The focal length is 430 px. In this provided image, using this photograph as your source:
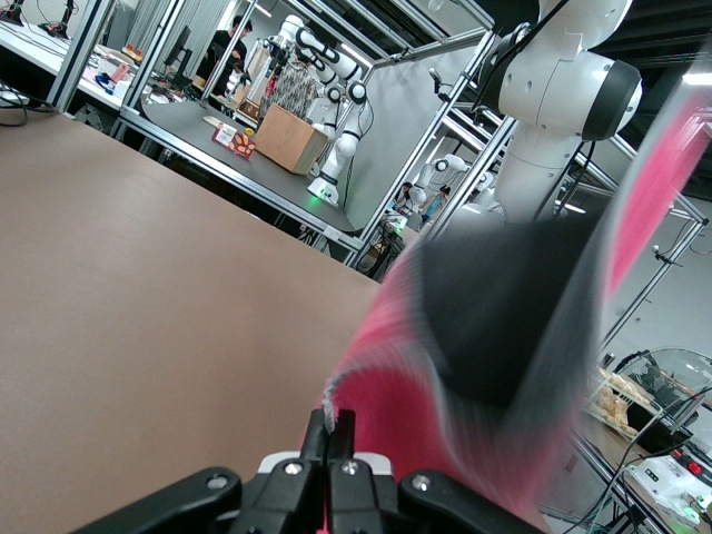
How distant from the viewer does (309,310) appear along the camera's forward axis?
976mm

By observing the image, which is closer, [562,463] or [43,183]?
[562,463]

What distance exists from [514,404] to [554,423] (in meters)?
0.015

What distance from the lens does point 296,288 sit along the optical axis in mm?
1063

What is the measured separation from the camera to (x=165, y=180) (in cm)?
122.9

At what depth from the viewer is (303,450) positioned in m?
0.131

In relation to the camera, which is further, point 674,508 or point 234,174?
point 234,174

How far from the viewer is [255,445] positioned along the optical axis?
0.504 meters

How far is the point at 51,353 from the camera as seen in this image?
1.481ft

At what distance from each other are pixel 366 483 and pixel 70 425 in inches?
15.58

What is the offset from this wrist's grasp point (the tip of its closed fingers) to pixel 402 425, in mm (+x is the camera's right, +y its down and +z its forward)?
(27, -3, 2)

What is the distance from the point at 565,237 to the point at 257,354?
1.937 feet

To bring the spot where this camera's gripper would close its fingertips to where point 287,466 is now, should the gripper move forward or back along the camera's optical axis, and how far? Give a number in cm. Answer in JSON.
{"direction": "back", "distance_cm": 4.7}

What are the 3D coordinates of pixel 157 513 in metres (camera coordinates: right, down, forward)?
(-0.046, 0.055, 0.097)

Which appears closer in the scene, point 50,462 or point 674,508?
point 50,462

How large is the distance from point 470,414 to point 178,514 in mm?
106

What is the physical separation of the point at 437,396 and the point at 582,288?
0.223 feet

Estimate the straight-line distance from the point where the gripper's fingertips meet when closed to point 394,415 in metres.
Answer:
0.025

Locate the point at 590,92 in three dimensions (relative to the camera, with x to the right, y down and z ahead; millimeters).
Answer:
(317, -246, 587)

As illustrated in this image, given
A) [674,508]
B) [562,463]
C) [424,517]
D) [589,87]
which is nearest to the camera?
[424,517]

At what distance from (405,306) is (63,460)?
13.98 inches

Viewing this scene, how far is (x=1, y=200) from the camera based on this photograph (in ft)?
2.144

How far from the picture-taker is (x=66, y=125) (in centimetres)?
116.2

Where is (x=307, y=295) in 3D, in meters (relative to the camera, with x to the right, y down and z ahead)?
(-0.127, 0.057, 1.057)

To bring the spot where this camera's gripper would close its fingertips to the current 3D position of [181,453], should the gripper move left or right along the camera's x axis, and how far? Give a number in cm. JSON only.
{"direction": "left", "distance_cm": 16.9}

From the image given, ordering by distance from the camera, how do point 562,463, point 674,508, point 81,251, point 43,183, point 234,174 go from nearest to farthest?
1. point 562,463
2. point 81,251
3. point 43,183
4. point 674,508
5. point 234,174

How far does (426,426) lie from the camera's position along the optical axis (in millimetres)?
164
